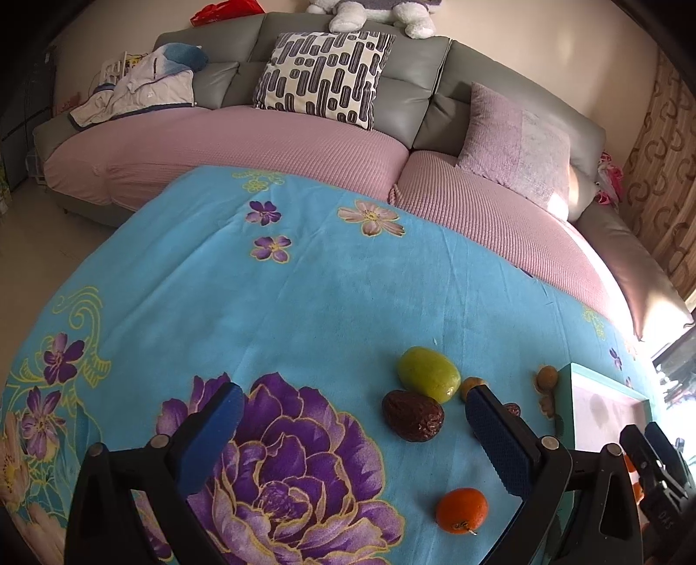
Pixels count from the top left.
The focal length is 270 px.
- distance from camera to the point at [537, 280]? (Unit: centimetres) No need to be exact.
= 35
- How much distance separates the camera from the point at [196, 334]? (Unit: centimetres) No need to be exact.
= 18
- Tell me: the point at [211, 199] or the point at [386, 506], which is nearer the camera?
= point at [386, 506]
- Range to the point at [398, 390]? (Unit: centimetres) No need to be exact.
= 18
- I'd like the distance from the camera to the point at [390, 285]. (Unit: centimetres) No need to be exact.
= 26
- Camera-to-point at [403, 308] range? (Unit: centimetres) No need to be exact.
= 25
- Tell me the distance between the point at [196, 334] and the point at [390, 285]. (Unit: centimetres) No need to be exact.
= 18
